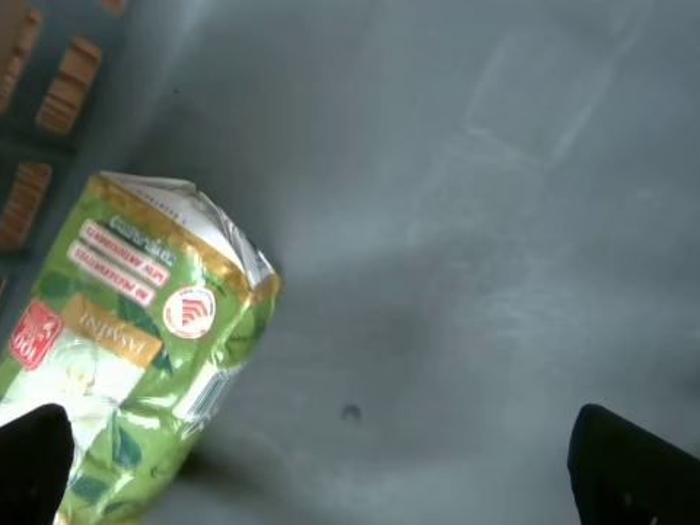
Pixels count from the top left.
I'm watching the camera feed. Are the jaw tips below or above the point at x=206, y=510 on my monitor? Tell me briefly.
The jaw tips appear above the point at x=206, y=510 in the picture.
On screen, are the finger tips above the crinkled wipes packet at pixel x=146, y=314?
No.
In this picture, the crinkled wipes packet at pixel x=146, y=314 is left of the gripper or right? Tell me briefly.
Left for the crinkled wipes packet.
